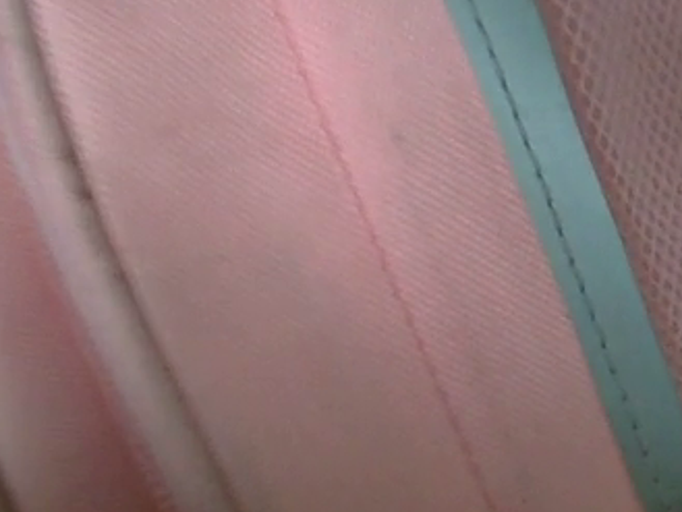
| camera-to-spot at pixel (x=175, y=187) distance | 10cm |
| Euclidean distance the spot at pixel (x=523, y=247) to the spot at pixel (x=175, y=187) | 4cm |
| d(the pale strip seen at (x=548, y=208), the spot at pixel (x=258, y=220)) | 4cm |
